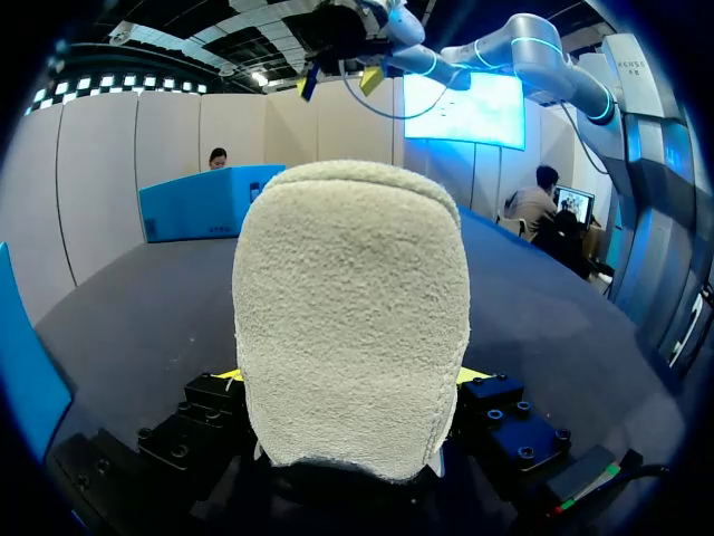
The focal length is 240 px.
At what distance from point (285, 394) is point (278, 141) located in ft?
9.418

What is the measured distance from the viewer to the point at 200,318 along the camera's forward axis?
7.49 inches

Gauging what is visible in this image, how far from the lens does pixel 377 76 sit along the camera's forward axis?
8.11 inches

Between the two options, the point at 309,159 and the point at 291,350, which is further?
the point at 309,159

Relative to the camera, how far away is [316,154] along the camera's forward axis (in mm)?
2281

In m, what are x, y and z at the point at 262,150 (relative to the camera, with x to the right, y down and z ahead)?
(-1.096, -1.469, 2.388)

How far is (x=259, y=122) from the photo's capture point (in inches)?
86.48

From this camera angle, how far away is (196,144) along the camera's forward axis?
1.771 metres

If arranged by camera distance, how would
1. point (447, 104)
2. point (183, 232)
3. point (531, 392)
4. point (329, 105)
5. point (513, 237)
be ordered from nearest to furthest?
point (531, 392), point (183, 232), point (513, 237), point (447, 104), point (329, 105)

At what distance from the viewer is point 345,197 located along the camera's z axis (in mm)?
44

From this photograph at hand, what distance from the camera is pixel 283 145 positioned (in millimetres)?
2315

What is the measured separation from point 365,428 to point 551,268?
1.438 feet

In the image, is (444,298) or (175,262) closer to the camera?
(444,298)

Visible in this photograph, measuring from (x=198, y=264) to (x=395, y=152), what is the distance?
2.180m

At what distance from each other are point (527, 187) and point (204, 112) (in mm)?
3269

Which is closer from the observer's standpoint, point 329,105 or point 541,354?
point 541,354

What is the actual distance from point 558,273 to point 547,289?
0.102 m

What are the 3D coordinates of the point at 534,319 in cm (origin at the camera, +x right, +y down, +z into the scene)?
(18.7, 4.8, 19.0)

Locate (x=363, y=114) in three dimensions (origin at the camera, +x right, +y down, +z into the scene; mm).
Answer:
(83, -1586, 1972)

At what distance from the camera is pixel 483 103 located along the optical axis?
4.174 ft

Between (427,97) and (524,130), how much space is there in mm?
860

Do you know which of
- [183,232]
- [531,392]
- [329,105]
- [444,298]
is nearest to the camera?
[444,298]

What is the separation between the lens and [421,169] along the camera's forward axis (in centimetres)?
202.6
